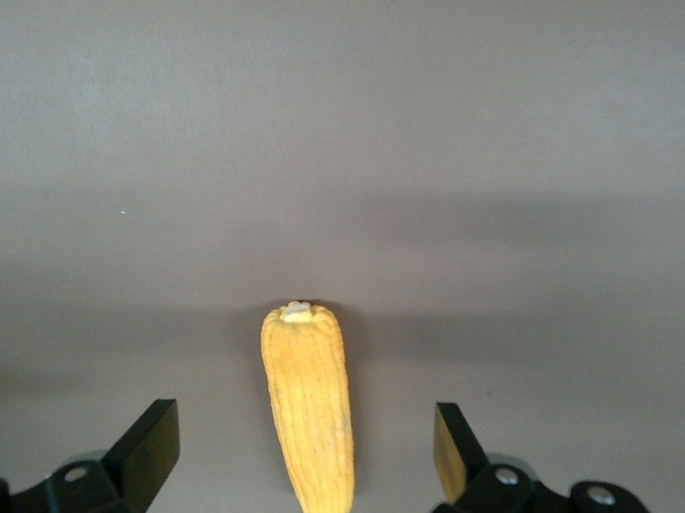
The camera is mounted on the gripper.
how far is the corn at 309,412 from the point at 77,206 in real life
In centimetres, please.
Answer:
Taking depth into account, the point at 77,206 and the corn at 309,412 are 19.7 cm apart.
i need the depth for the corn at 309,412
In centimetres, please.
Answer:
From where the picture was taken, the corn at 309,412 is about 26.3 cm away.
Compute the depth of the point at 281,489 in camera coordinates. In centimetres, please.
Answer:
Along the camera's viewing axis, the point at 281,489 is 33.1 cm out.
